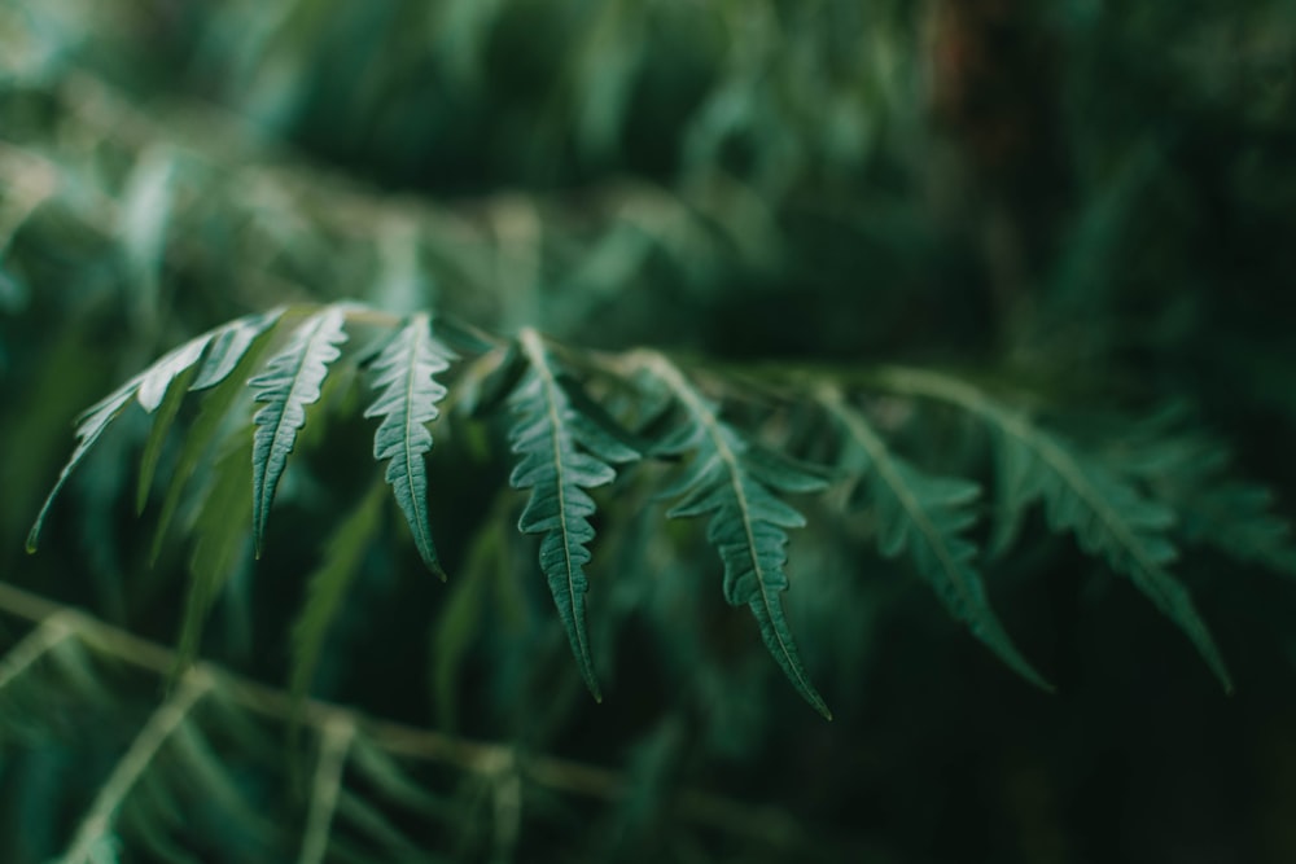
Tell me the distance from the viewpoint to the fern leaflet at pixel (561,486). About 0.285 meters
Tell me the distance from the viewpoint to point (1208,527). About 0.362 meters
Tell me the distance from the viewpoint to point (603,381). About 0.354 meters
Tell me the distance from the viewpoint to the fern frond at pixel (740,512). About 0.296 meters
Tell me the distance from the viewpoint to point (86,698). About 0.385 meters
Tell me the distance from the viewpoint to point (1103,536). About 0.329 meters
